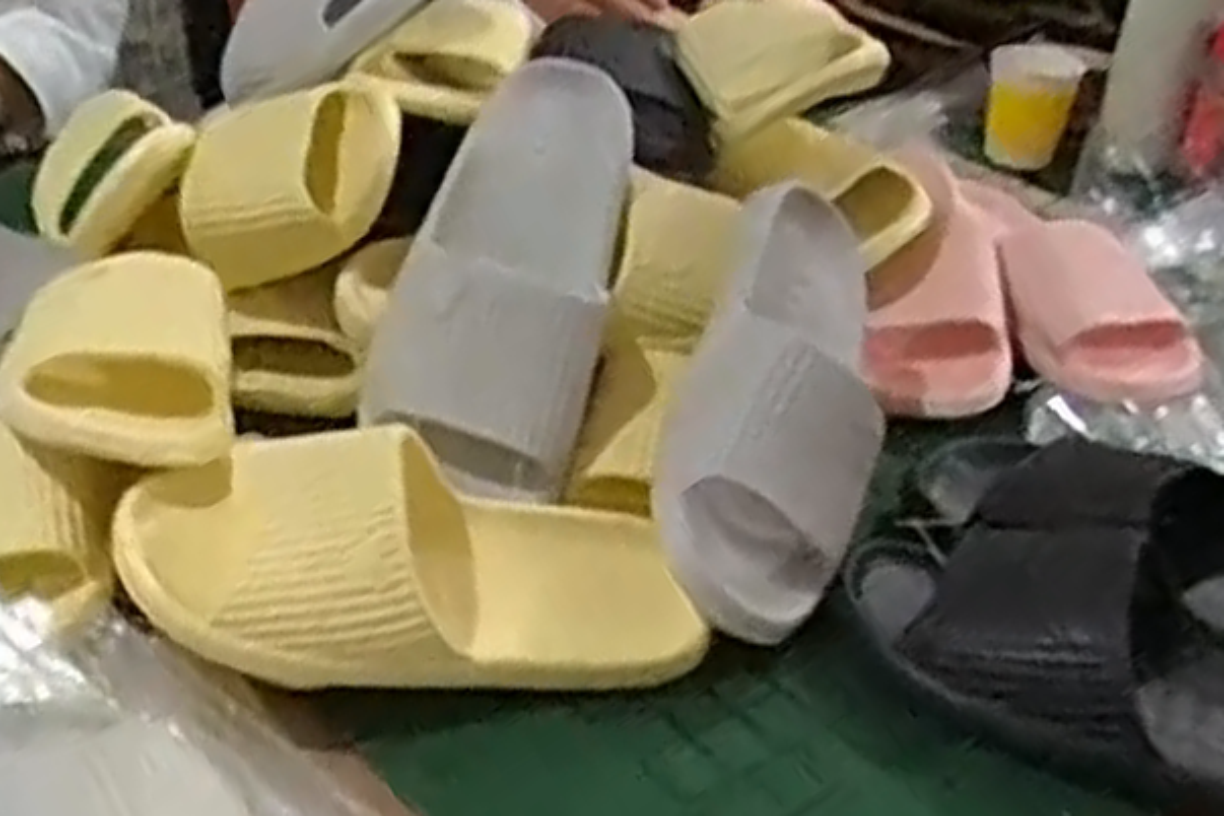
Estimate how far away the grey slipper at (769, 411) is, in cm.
73.9
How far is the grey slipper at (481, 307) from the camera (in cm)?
76.7
